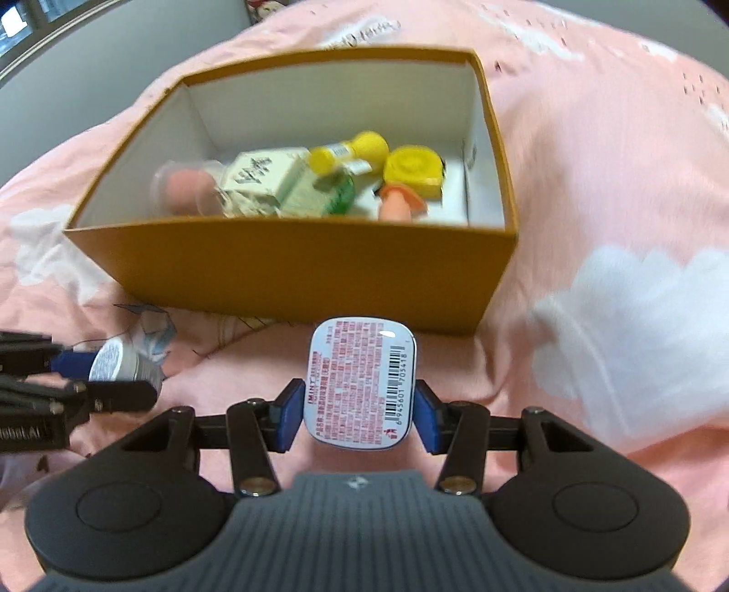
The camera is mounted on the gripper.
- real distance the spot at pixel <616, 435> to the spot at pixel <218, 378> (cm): 25.9
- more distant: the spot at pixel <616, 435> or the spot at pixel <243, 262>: spot at pixel <243, 262>
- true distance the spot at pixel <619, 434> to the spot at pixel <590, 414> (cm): 2.0
